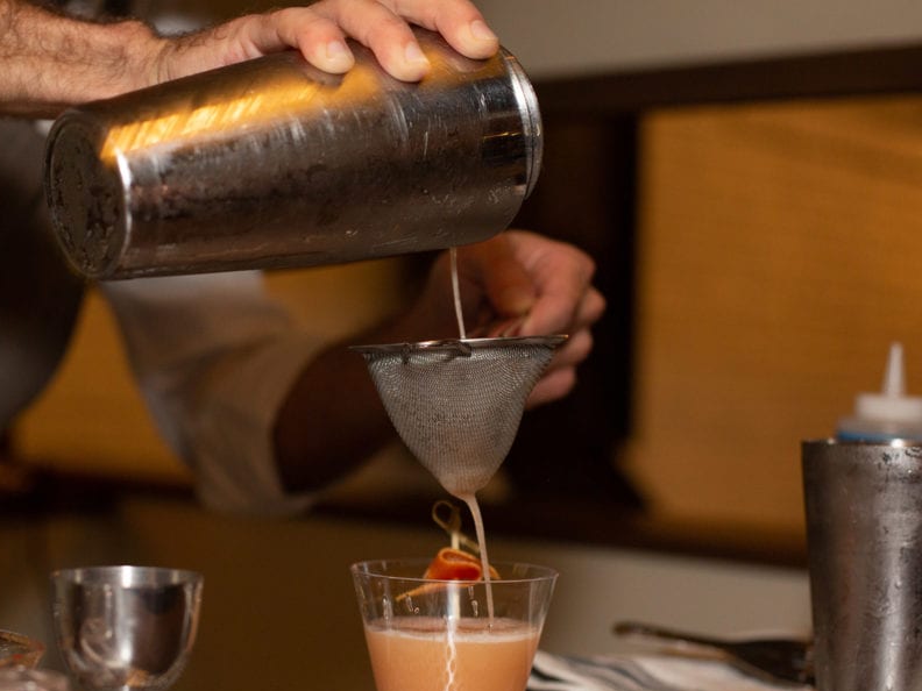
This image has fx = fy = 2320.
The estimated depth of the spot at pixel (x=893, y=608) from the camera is 894 mm.
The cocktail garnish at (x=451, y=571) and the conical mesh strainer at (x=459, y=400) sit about 66 mm from each other.
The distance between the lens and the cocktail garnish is 901 mm.
